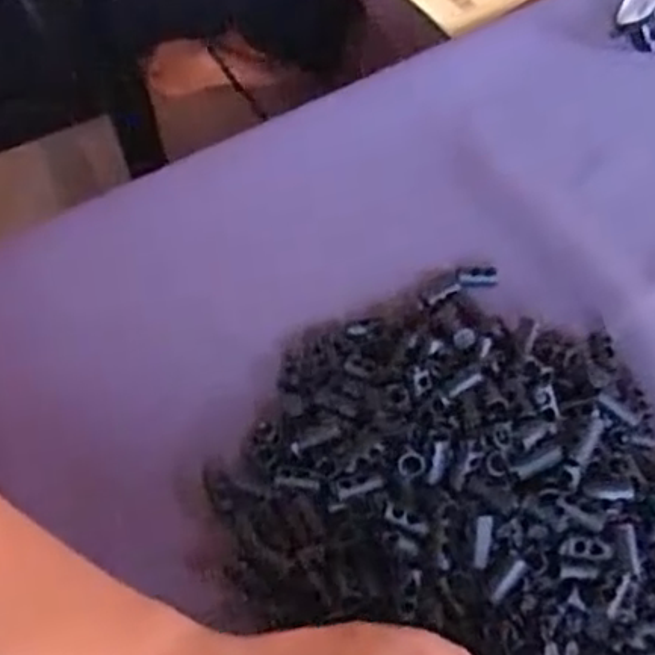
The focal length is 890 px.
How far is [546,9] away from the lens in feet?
1.72

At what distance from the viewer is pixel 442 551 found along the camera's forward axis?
32.4 centimetres

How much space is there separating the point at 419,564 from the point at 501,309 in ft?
0.41

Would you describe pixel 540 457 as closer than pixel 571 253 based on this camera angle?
Yes

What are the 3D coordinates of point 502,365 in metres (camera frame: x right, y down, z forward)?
(0.071, 0.015, 0.365)

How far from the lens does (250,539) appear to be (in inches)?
13.52

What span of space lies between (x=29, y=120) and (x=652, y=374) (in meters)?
0.69

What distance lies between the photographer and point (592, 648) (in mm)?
316

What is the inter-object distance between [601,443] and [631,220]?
138 mm

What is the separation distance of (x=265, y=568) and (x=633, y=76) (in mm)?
340

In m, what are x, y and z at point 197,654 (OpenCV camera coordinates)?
(-0.039, 0.098, 0.273)

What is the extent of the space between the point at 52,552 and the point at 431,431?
14.2cm

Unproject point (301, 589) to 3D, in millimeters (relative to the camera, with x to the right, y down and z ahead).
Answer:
(-9, 94, 328)

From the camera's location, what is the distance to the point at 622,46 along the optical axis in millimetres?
507

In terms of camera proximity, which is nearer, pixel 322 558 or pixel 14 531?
pixel 14 531

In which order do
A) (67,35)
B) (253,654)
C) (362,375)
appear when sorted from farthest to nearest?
(67,35) → (362,375) → (253,654)

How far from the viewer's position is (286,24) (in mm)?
950

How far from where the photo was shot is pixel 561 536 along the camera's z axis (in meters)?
0.33

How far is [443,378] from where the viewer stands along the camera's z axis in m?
0.36

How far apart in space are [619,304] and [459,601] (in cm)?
16.3

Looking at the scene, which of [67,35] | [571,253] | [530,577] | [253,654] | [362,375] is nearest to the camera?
[253,654]

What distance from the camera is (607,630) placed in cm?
31.9

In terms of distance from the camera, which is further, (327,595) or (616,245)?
(616,245)
